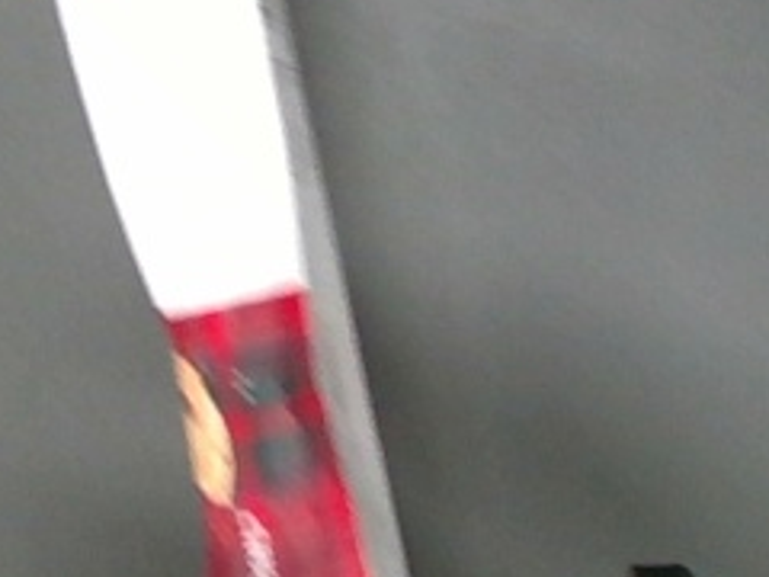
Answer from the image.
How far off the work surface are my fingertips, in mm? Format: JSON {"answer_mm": 179}
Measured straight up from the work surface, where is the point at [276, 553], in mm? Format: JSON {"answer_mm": 87}
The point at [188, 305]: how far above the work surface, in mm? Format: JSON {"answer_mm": 85}
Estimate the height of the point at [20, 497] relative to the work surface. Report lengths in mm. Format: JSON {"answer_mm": 0}
